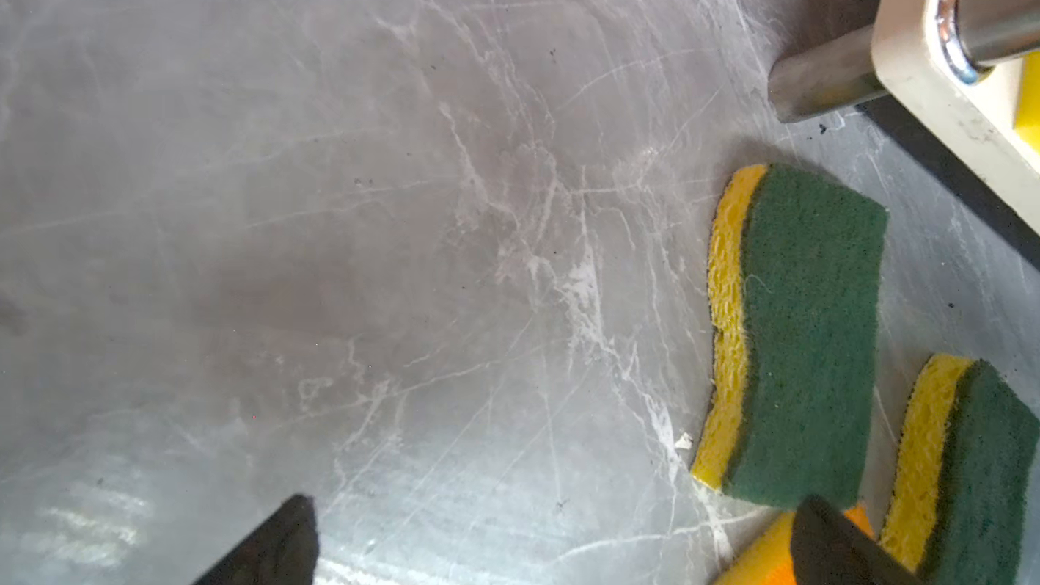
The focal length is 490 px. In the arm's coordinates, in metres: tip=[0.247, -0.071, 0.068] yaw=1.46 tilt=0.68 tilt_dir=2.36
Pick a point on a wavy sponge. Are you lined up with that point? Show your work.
Wavy sponge: at (796, 233)
Where the gripper would land if lowered vertically: (462, 437)
Offset right in the picture: about 0.116 m
Offset up in the picture: about 0.058 m
Picture right, in the arm's axes = (cos(yaw), sin(yaw)) = (cos(1.46), sin(1.46)) = (0.111, 0.994)
Picture up, in the arm's axes = (-sin(yaw), cos(yaw)) = (-0.994, 0.111)
Move = offset right * picture right + offset up * picture up = 0.116 * (0.111, 0.994) + 0.058 * (-0.994, 0.111) = (-0.045, 0.122) m
Goal = tip + move = (0.247, -0.071) + (-0.045, 0.122) = (0.202, 0.051) m
Distance to move = sqrt((-0.045)^2 + 0.122^2) = 0.130 m
Lined up (within 0.02 m)? 0.130 >= 0.02, so no
